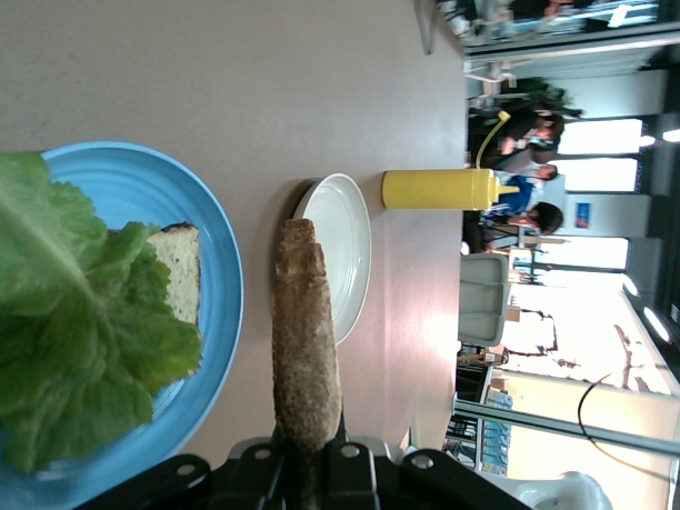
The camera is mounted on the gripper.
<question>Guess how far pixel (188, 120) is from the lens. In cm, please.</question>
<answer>31.3 centimeters</answer>
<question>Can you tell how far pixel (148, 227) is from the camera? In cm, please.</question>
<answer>23.3 centimeters</answer>
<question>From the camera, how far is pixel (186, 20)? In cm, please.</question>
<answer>30.5 centimeters</answer>
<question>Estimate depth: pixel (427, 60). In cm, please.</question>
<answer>93.7 centimeters</answer>
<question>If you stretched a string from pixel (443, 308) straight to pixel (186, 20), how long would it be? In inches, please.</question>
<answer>44.2 inches</answer>
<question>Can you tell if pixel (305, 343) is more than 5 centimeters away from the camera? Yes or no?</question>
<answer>yes</answer>
